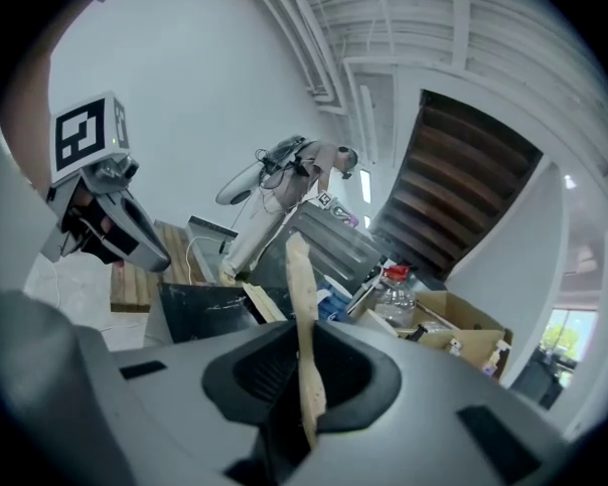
Q1. what is distance of the toothbrush at [298, 285] to the camera
A1. 0.4ft

Q2. From the camera, how far is the spot at pixel [348, 201]?
A2. 11.8ft

Q3. I want to know how far the spot at pixel [282, 125] is from the camera.
A3. 5.3ft

